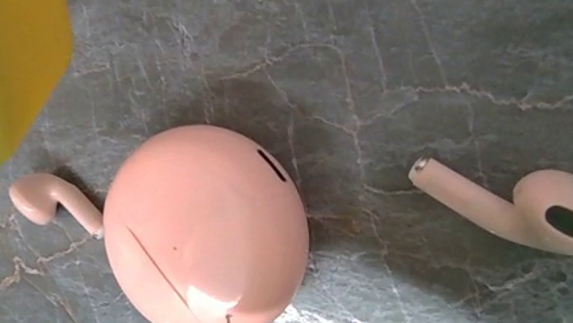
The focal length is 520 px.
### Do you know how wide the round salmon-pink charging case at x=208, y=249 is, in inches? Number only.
1.8

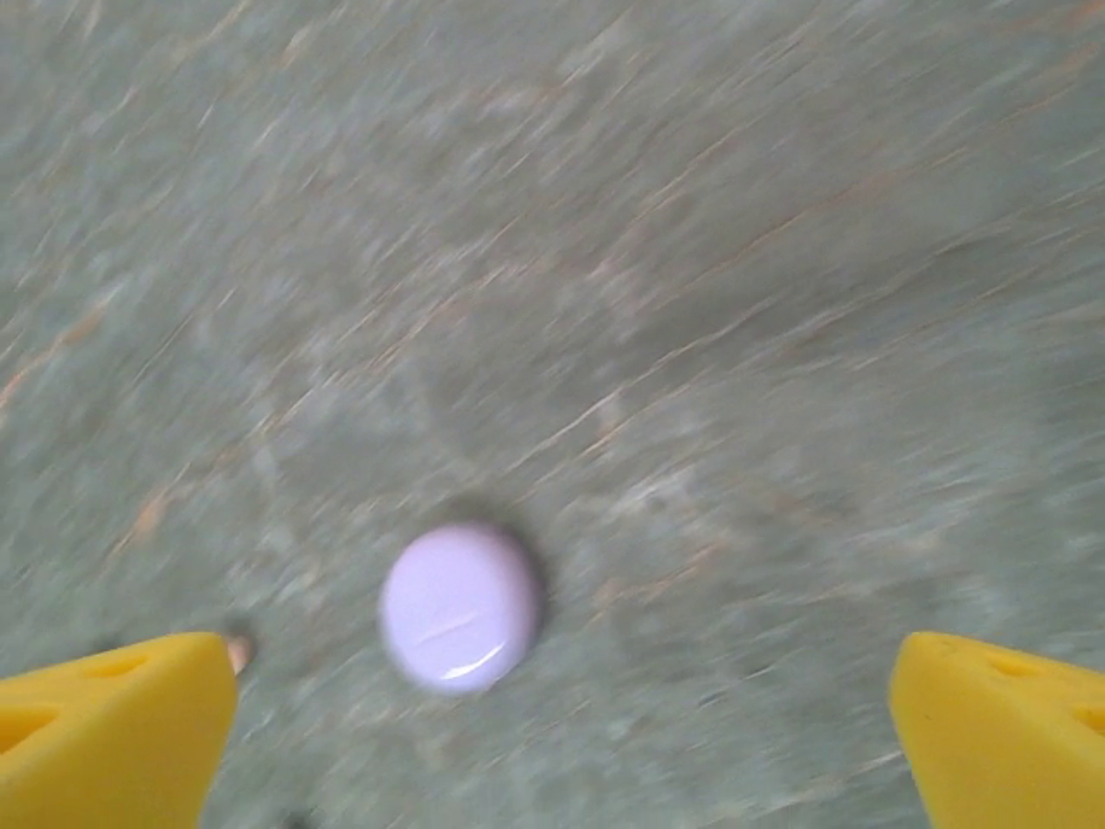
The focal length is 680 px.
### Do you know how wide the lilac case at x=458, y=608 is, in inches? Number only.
2.0

